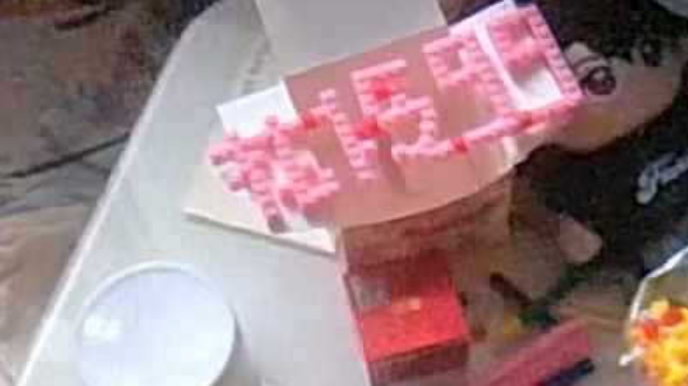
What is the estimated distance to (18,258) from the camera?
816 millimetres

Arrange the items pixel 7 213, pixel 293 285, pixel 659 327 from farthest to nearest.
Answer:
pixel 7 213 > pixel 293 285 > pixel 659 327

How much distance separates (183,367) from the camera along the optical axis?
567 millimetres

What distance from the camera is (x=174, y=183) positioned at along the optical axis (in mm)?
672

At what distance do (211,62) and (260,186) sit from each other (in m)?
0.177

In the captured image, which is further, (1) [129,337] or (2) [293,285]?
(2) [293,285]

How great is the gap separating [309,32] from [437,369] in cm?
18.6

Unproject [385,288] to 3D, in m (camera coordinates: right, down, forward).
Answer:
(0.021, 0.049, 0.599)

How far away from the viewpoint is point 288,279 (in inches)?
25.40

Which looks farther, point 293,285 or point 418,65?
point 293,285

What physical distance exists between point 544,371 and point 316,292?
0.131 meters

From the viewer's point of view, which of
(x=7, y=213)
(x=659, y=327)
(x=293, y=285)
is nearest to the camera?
(x=659, y=327)

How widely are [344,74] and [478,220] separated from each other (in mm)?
102

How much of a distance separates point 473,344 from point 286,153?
14.4 centimetres

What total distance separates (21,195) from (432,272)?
1.204 ft

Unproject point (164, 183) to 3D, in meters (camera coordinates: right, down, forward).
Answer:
(-0.102, -0.006, 0.672)

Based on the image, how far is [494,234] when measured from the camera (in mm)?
616

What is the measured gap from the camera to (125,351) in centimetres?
57.3

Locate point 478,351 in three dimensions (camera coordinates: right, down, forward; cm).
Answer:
(7.0, 8.3, 61.6)

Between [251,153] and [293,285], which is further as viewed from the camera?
[293,285]

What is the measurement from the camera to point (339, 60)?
59.5 centimetres

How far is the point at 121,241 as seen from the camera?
0.654 meters

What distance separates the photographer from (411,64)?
58.4cm
